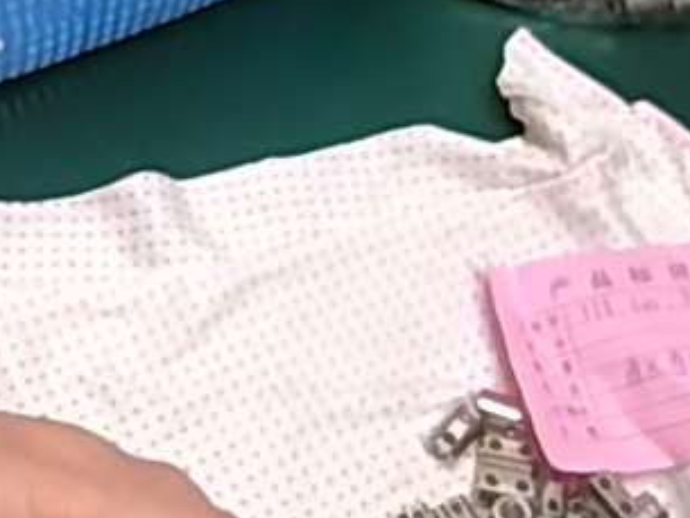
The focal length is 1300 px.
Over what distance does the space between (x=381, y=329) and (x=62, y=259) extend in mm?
91

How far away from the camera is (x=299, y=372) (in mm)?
351

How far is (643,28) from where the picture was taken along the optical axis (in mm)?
429

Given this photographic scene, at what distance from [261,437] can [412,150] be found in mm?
101

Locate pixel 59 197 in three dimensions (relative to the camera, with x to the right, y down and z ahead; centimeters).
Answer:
(-8.1, -1.8, 36.7)

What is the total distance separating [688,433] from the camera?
1.132 feet

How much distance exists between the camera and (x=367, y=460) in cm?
34.4

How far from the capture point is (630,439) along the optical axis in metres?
0.351

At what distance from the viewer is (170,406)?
34.3 cm

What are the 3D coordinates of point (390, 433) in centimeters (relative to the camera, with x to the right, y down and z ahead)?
(1.2, 4.6, 34.8)

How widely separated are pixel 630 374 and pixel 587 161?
2.57 inches

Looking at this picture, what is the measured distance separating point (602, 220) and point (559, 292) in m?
0.027

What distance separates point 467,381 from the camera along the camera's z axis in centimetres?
35.9

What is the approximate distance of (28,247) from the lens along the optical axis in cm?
35.9

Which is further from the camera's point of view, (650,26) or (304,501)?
(650,26)

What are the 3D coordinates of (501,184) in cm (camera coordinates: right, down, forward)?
(4.4, -2.1, 38.7)

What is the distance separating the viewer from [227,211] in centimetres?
37.2

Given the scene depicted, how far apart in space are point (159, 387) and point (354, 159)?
93 mm

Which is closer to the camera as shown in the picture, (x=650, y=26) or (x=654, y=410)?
(x=654, y=410)

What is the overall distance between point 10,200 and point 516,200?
0.145 meters
